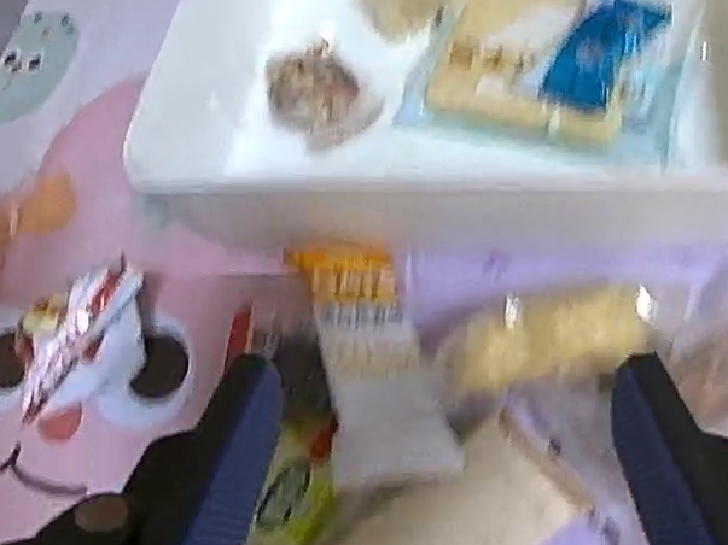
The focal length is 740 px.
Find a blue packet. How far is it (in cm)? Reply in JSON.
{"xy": [605, 53], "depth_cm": 35.7}
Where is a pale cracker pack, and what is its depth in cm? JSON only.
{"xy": [442, 529], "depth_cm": 27.2}
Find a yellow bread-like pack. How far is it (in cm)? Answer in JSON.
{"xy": [549, 334], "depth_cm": 27.9}
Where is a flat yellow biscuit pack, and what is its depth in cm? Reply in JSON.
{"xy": [504, 59], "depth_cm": 38.7}
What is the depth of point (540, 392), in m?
0.285
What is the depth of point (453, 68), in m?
0.395
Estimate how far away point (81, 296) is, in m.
0.319
